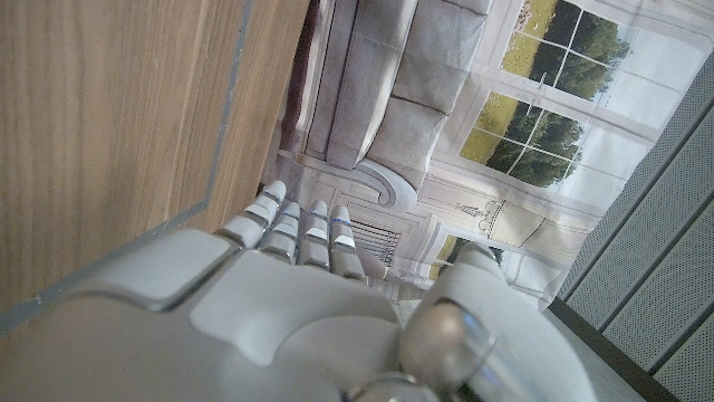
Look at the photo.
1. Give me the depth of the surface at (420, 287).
about 71.3 cm
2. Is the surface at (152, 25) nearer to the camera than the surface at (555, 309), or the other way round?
the surface at (152, 25)
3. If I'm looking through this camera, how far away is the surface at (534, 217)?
about 65.7 cm
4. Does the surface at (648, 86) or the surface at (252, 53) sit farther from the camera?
the surface at (648, 86)
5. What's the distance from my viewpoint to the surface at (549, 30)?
about 52.7 cm
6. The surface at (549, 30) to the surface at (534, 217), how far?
about 39.7 cm
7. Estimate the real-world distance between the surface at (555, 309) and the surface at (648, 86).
about 119.5 cm
